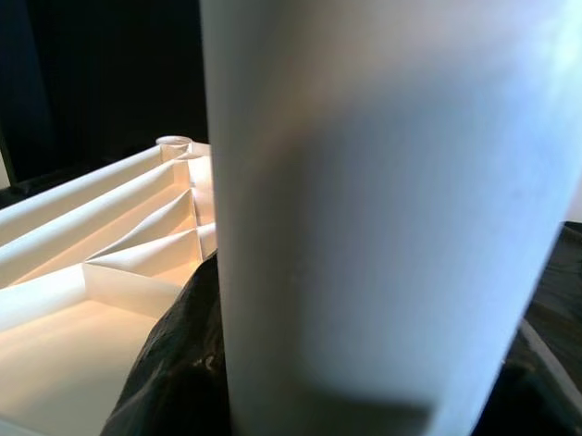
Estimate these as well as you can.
Question: Using depth, how far is the point at x=325, y=261 from the point at x=350, y=209 in inches?
Answer: Approximately 0.3 inches.

Question: How far is the point at x=370, y=167 from where the picture was taken in inches?
Answer: Approximately 1.8 inches.

Question: What distance is the point at x=325, y=261 from the camera at in inches?
Answer: Approximately 2.0 inches.

Question: How far away from the viewer does the point at x=70, y=292 sit in inches?
Answer: Approximately 10.8 inches.

Question: Say the depth of the point at x=554, y=41. I need it in inches.
Answer: Approximately 1.7 inches.

Question: Which object has the greater depth, the point at x=253, y=34 or the point at x=101, y=320?
Answer: The point at x=101, y=320.

Question: Between the point at x=70, y=292 and the point at x=101, y=320, how far is it in inches?
Answer: Approximately 1.3 inches.

Question: Distance between the point at x=253, y=34 and the point at x=554, y=41 please
I need it in inches.
Answer: Approximately 1.4 inches.

